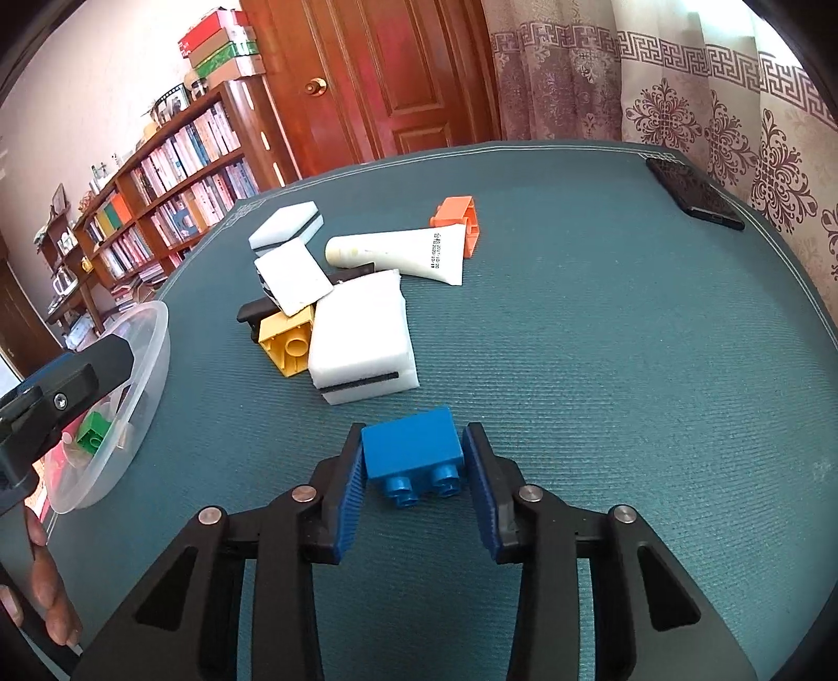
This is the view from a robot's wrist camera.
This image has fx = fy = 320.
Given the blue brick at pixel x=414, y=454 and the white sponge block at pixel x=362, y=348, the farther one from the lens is the white sponge block.
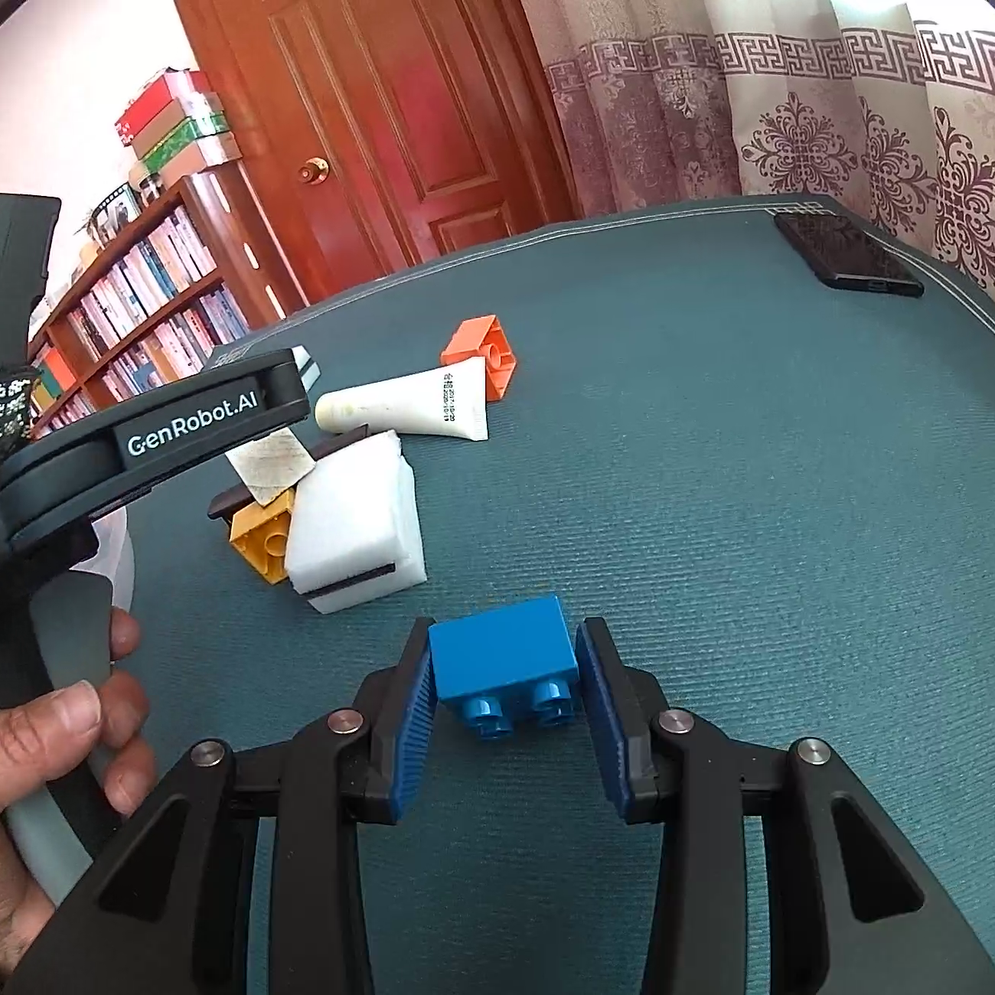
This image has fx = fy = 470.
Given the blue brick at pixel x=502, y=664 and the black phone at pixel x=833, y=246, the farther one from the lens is the black phone.
